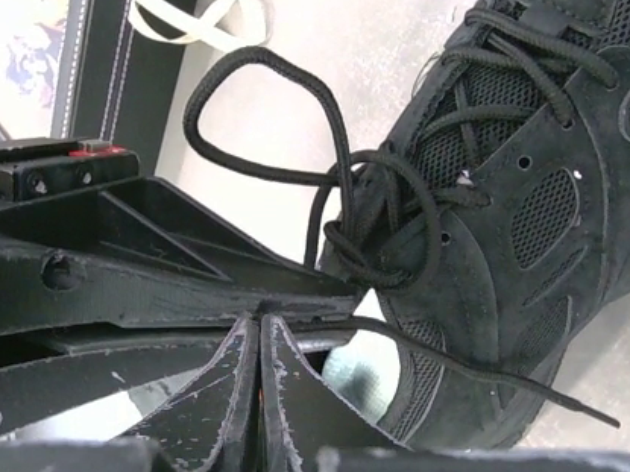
Q: Tell me whether the shoe seen at (595, 103) is closer to the camera than the spot at pixel (524, 343). Answer in JSON.
A: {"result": true}
Q: How far does the spot at pixel (114, 208) lie from the point of view of this shot, in centimeters? Answer in JSON.
A: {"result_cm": 16.8}
Q: Camera-to-spot at pixel (296, 35) range, in centimeters? Answer in JSON.
A: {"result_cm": 34.8}
Q: depth from camera for the spot at pixel (415, 123)
Answer in centimeters. Answer in JSON.
A: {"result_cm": 18.5}
Q: What's the distance to the spot at pixel (413, 190) from the camera position, in centimeters? Answer in JSON.
A: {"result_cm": 18.3}
